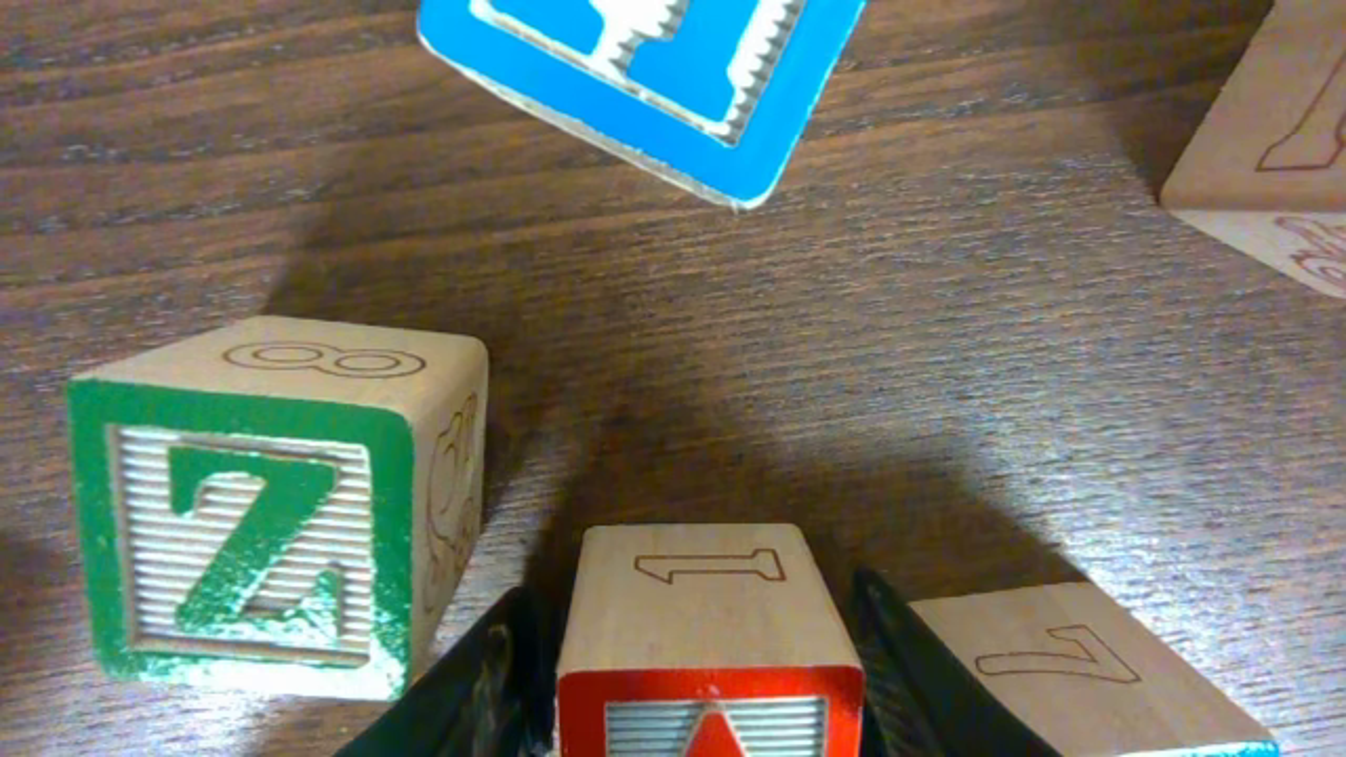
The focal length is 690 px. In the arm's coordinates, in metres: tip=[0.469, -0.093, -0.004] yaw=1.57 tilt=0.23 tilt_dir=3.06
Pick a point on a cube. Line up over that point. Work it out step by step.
Cube: at (1254, 188)
Where the gripper would land: (668, 602)
Gap right in the picture: about 0.064 m
Gap up in the picture: about 0.058 m
Picture right, in the arm's axes = (cos(yaw), sin(yaw)) = (cos(1.57), sin(1.57)) = (0.001, 1.000)
Picture up, in the arm's axes = (-sin(yaw), cos(yaw)) = (-1.000, 0.001)
Move = gap right * picture right + gap up * picture up = 0.064 * (0.001, 1.000) + 0.058 * (-1.000, 0.001) = (-0.058, 0.064) m
Goal = tip + move = (0.469, -0.093) + (-0.058, 0.064) = (0.411, -0.029) m
Distance to move = sqrt((-0.058)^2 + 0.064^2) = 0.086 m
Lined up before the move (within 0.02 m)? 0.086 >= 0.02, so no
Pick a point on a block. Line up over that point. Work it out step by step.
Block: at (278, 438)
Where the gripper would land: (668, 602)
Gap right in the picture: about -0.036 m
Gap up in the picture: about 0.035 m
Picture right, in the arm's axes = (cos(yaw), sin(yaw)) = (cos(1.57), sin(1.57)) = (0.001, 1.000)
Picture up, in the arm's axes = (-sin(yaw), cos(yaw)) = (-1.000, 0.001)
Move = gap right * picture right + gap up * picture up = -0.036 * (0.001, 1.000) + 0.035 * (-1.000, 0.001) = (-0.035, -0.036) m
Goal = tip + move = (0.469, -0.093) + (-0.035, -0.036) = (0.434, -0.129) m
Distance to move = sqrt((-0.035)^2 + (-0.036)^2) = 0.050 m
Lined up before the move (within 0.02 m)? 0.050 >= 0.02, so no
